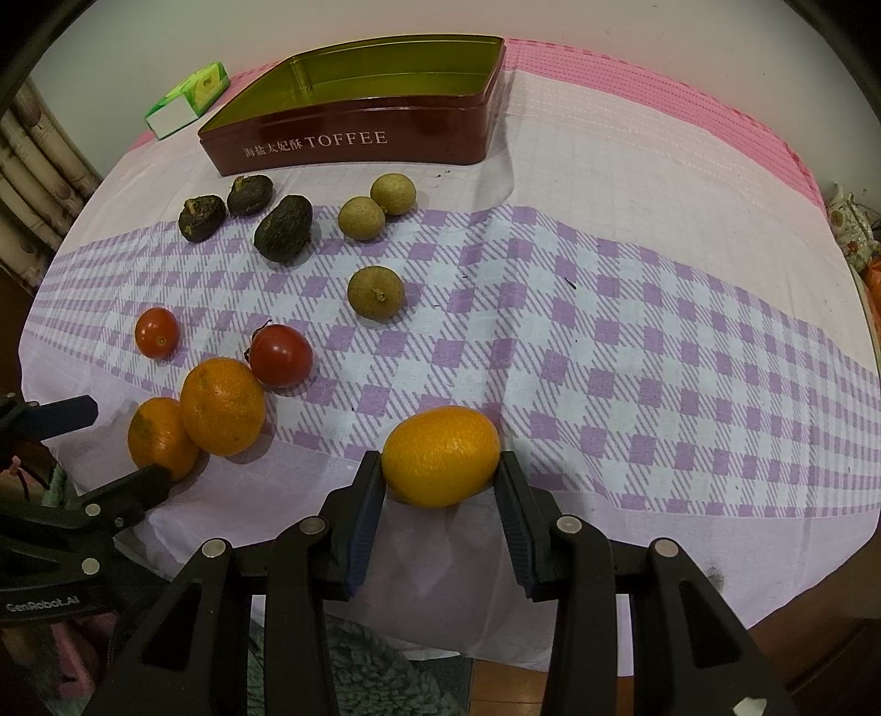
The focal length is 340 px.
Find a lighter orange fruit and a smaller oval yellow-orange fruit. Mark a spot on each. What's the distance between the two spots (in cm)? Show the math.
Lighter orange fruit: at (439, 458), depth ≈ 10.0 cm
Smaller oval yellow-orange fruit: at (157, 433), depth ≈ 11.2 cm
Difference across the image ≈ 12.6 cm
Depth difference = 11.2 − 10.0 = 1.2 cm
Distance = √(difference across the image² + depth difference²) = √(12.6² + 1.2²) = 12.7 cm
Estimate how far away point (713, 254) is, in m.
0.155
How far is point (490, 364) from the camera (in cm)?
13.4
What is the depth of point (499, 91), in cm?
19.1
